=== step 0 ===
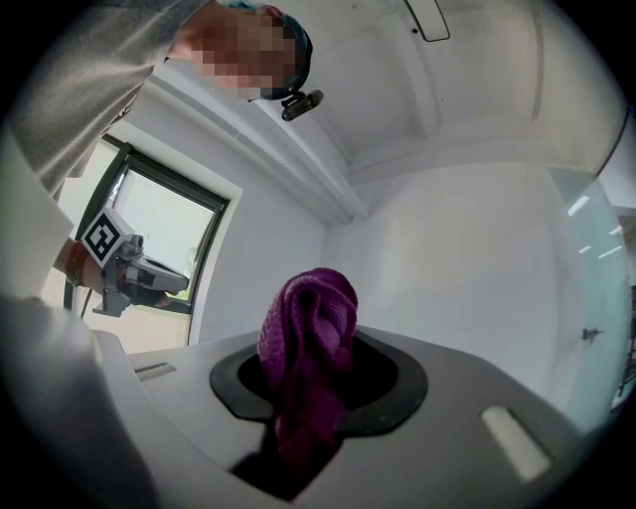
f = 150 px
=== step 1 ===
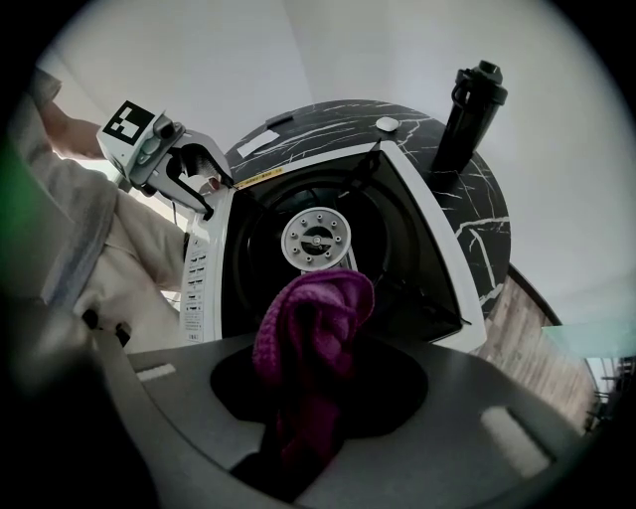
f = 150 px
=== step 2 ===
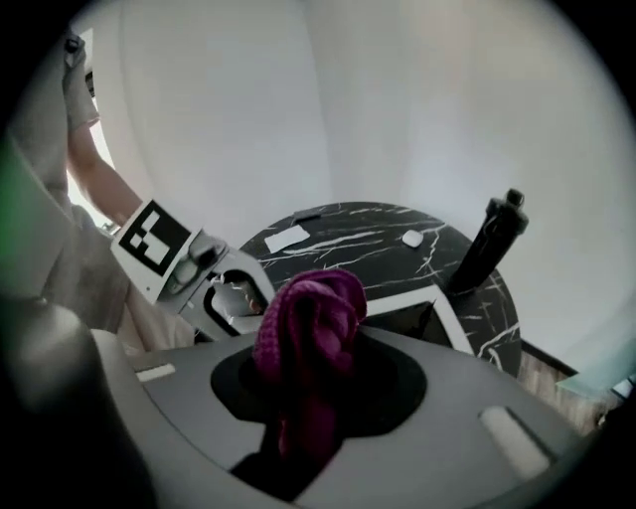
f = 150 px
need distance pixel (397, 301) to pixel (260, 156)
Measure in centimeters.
Roughly 80.7 centimetres
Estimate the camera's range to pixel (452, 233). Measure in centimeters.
Roughly 38.8 centimetres
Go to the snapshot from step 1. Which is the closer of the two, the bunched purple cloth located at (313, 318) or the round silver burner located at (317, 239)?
The bunched purple cloth
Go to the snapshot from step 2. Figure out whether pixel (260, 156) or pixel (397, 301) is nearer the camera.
Pixel (397, 301)
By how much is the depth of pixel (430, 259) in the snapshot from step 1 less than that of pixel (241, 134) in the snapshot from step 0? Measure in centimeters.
57.3 centimetres
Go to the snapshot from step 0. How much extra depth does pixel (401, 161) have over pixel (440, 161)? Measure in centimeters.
Roughly 27.1 centimetres
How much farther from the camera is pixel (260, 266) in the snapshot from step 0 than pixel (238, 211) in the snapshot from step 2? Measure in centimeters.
37.1 centimetres
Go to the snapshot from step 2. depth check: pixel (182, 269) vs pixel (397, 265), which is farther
Pixel (397, 265)
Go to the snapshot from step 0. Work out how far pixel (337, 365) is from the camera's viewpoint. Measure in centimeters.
Roughly 6.3 centimetres
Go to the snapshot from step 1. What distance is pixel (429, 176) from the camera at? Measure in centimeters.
Roughly 22.7 centimetres
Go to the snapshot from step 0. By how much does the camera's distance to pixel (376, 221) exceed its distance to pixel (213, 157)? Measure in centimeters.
Roughly 64.5 centimetres
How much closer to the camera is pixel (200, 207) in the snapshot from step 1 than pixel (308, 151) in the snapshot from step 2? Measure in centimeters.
63.3 centimetres
